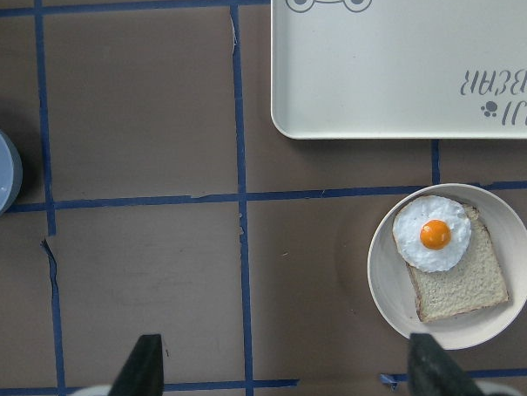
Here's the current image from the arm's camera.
Along the viewing direction, how far away is the plate @ (x=463, y=331)? A rough figure will do. Answer: 19 in
How much do the fingers need to go left or right to get in line with the plate @ (x=463, y=331)? A rough figure will do. Answer: 10 in to the right
Which way is the bread from the fingertips, left or right, and how far? A rough figure will do. Answer: 10 in to the right
The egg sideways from the fingers: how far? A rough figure will do. Answer: 8 in to the right
